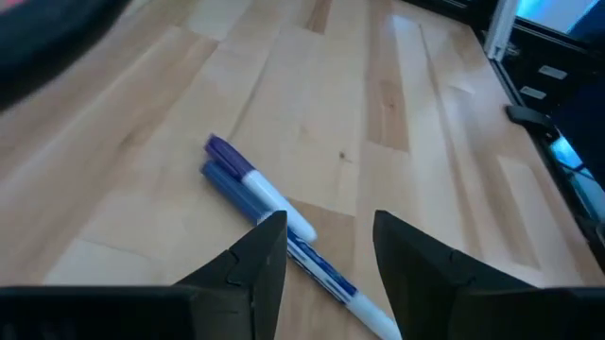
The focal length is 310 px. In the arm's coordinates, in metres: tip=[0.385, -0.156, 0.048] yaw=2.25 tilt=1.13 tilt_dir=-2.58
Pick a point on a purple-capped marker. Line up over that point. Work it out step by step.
Purple-capped marker: pixel (221, 151)
Going straight down, the gripper lands at: (296, 292)
Offset right in the picture ≈ -0.050 m
Offset up in the picture ≈ 0.071 m
Picture right, in the arm's axes = (cos(yaw), sin(yaw)) = (cos(2.25), sin(2.25)) = (-0.628, 0.778)
Picture up, in the arm's axes = (-sin(yaw), cos(yaw)) = (-0.778, -0.628)
Move = offset right × picture right + offset up × picture up = -0.050 × (-0.628, 0.778) + 0.071 × (-0.778, -0.628) = (-0.024, -0.083) m
New position = tip + move = (0.385, -0.156) + (-0.024, -0.083) = (0.361, -0.239) m
Length of the move = √((-0.024)² + (-0.083)²) = 0.086 m
Already lined up (within 0.02 m)? 0.086 ≥ 0.02, so no
